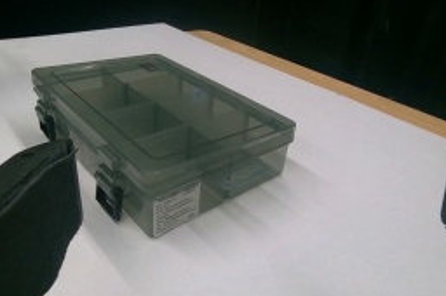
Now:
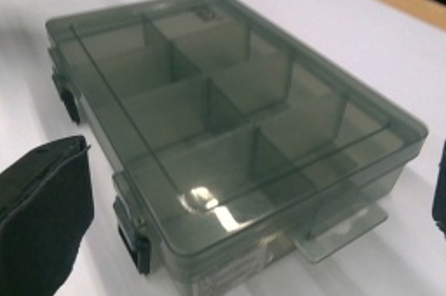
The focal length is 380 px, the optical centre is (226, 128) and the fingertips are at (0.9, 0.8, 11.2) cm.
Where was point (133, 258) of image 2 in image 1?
[109, 213]
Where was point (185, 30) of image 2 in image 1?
[136, 77]
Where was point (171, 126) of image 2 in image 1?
[133, 127]
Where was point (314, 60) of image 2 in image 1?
[225, 92]
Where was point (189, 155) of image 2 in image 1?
[150, 138]
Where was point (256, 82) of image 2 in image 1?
[188, 104]
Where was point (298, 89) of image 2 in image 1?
[217, 109]
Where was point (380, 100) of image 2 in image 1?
[265, 109]
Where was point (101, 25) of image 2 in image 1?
[76, 74]
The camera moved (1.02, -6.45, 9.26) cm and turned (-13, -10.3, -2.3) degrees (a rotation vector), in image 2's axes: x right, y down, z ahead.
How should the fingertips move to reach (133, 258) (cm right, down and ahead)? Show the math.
In image 1: (109, 213)
Lens distortion: small
Corrected for the turn = (109, 213) rotated by (13, 10.3, 2.3) degrees = (181, 121)
Disparity in y = 121 - 258 = -137 px
Pixels from centre = 121 - 128 = -7 px
Depth = (focal length × move down - pixels from centre × move ahead) / disparity = (380 × (-6.45) - (-7) × 9.26) / (-137) = (-2451 - (-64.82)) / (-137) = -2386.18 / (-137) = 17.4 cm
Right of the camera = (x - centre x) × depth / focal length = (133 - 226) × 17.4 / 380 = -4.3 cm
Down from the camera = (y - centre y) × depth / focal length = (258 - 128) × 17.4 / 380 = 6.0 cm
Offset = (right, down, depth) - fingertips = (-4.3, 6.0, 17.4) - (0.9, 0.8, 11.2) = (-5.2, 5.2, 6.2) cm
Is that point where the fingertips would close? no
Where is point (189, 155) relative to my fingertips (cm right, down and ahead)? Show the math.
In image 1: (150, 138)
Lens distortion: small
Corrected for the turn = (150, 138) rotated by (13, 10.3, 2.3) degrees = (220, 49)
Disparity in y = 49 - 155 = -106 px
Pixels from centre = 49 - 128 = -79 px
Depth = (focal length × move down - pixels from centre × move ahead) / disparity = (380 × (-6.45) - (-79) × 9.26) / (-106) = (-2451 - (-731.54)) / (-106) = -1719.46 / (-106) = 16.2 cm
Right of the camera = (x - centre x) × depth / focal length = (189 - 226) × 16.2 / 380 = -1.6 cm
Down from the camera = (y - centre y) × depth / focal length = (155 - 128) × 16.2 / 380 = 1.2 cm
Offset = (right, down, depth) - fingertips = (-1.6, 1.2, 16.2) - (0.9, 0.8, 11.2) = (-2.5, 0.4, 5.0) cm
Is that point where the fingertips would close? no
